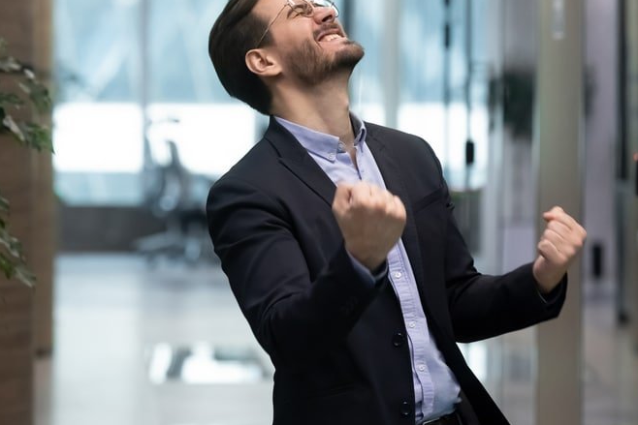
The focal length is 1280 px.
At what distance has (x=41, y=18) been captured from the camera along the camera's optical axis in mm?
7780

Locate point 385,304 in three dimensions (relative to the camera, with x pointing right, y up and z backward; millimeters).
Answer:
(109, -150, -2101)

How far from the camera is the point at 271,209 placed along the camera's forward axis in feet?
6.82

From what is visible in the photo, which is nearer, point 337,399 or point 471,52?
point 337,399

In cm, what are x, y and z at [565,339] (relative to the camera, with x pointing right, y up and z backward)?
(70, -36, -362)

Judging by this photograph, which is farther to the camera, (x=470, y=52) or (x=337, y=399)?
(x=470, y=52)

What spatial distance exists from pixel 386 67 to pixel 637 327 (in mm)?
2579

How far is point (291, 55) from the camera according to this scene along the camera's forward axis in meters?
2.28

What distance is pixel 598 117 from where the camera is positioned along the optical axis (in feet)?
36.8

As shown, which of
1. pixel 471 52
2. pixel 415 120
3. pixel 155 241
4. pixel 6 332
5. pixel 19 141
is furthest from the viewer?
pixel 155 241

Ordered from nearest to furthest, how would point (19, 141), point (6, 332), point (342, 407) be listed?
point (342, 407), point (19, 141), point (6, 332)

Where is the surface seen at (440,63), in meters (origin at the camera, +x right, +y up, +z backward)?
(0.59, 0.72, -6.19)

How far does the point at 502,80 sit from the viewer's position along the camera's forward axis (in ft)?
15.4

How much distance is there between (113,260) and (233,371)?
19.6 ft

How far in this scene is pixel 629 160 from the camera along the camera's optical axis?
8.72 metres

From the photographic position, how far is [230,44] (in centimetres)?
234

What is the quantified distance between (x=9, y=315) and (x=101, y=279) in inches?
295

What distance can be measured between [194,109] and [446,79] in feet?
27.9

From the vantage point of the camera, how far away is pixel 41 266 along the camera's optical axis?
293 inches

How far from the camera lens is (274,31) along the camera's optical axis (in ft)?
7.52

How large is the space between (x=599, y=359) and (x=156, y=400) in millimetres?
2712

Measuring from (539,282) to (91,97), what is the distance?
12.1 meters

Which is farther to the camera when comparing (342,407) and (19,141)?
(19,141)
